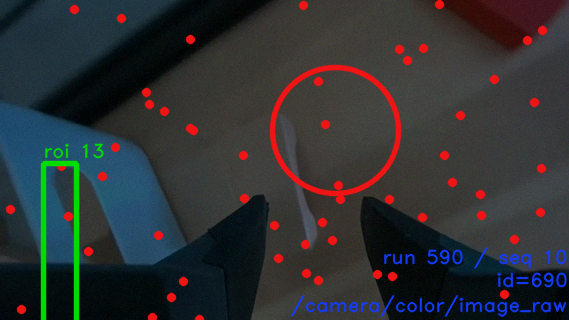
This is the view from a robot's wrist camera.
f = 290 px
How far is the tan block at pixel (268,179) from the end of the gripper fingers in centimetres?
Roughly 3.3cm.

